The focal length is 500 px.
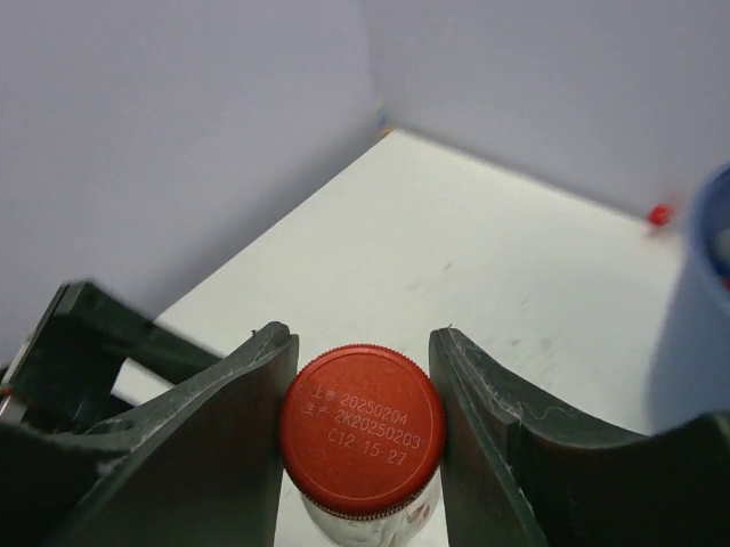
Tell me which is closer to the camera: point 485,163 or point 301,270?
point 301,270

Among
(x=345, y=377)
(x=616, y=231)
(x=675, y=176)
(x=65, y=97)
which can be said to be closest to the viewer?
(x=345, y=377)

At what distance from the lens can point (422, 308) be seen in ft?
2.235

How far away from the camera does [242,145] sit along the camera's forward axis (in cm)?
78.9

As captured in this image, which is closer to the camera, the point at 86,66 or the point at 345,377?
the point at 345,377

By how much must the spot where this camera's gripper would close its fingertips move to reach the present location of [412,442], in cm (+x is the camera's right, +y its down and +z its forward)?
(1.2, 2.0, -3.8)

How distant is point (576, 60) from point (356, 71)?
1.305 feet

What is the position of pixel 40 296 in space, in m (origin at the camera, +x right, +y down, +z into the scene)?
(-0.436, 0.031, 0.665)

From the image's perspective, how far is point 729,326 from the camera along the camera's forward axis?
309mm

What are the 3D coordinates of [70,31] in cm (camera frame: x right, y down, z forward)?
(-33.4, -27.5, 55.9)

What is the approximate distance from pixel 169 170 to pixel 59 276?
0.207 meters

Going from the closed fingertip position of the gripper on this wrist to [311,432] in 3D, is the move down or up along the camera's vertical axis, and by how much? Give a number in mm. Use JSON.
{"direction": "down", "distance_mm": 19}

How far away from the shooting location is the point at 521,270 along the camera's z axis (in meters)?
0.692

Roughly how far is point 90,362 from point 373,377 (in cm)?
19.6

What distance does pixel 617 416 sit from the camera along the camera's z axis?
0.535m

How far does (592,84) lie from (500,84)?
0.475ft

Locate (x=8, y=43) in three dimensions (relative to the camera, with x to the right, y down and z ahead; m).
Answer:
(-0.379, -0.245, 0.525)

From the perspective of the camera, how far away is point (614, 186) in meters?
0.715

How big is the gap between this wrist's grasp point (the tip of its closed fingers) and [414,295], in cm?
55.3

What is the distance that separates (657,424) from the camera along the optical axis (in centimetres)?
48.2

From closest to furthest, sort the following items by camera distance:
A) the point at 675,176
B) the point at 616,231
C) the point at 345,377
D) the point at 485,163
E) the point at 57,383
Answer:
the point at 345,377 → the point at 57,383 → the point at 675,176 → the point at 616,231 → the point at 485,163

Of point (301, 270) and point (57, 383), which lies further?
point (301, 270)

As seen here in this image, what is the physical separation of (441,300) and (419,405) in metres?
0.578

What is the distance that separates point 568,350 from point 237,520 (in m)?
0.580

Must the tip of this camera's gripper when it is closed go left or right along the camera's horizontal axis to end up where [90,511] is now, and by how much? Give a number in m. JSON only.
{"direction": "left", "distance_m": 0.025}

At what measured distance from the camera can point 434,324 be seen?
660mm

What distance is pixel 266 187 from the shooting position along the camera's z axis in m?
0.863
